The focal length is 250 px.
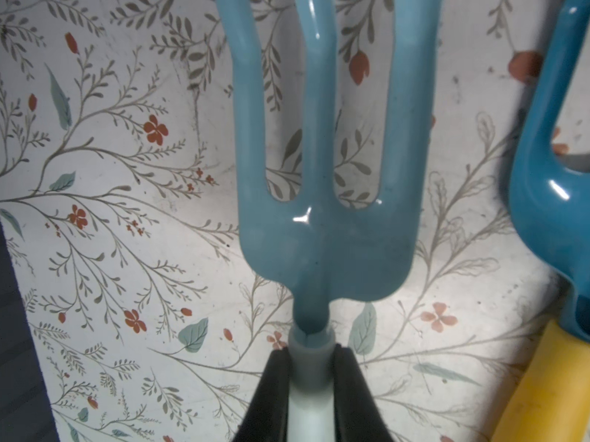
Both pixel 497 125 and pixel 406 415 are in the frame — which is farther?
pixel 406 415

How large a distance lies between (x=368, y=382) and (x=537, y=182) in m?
0.11

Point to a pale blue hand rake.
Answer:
(322,237)

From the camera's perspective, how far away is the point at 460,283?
0.10 metres

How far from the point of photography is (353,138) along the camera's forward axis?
4.04 inches

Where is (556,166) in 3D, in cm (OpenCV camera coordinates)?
(8.9, -1.7, 7.9)

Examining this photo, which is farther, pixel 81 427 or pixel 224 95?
pixel 81 427

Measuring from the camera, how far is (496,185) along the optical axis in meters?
0.09

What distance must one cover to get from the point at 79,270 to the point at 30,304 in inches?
3.12

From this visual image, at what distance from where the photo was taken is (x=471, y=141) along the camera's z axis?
8.9 centimetres

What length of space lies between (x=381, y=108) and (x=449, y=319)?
0.09 meters

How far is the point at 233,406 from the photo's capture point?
170 mm

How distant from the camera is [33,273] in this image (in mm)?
206

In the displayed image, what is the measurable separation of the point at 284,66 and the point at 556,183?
0.357 ft

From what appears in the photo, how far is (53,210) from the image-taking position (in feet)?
0.59

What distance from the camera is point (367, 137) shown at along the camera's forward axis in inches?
3.96

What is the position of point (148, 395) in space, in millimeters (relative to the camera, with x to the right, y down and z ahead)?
(-112, 127, 198)

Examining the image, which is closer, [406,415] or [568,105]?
[568,105]
